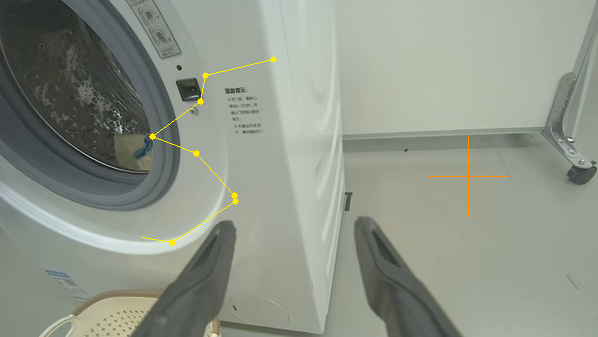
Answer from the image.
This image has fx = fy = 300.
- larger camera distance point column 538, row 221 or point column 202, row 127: Point column 538, row 221
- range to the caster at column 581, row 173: 76.0cm
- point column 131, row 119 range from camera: 66.2cm
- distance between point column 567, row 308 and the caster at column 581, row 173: 41.5cm
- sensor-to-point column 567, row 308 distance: 52.3cm
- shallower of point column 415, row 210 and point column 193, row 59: Point column 193, row 59
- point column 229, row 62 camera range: 27.1cm
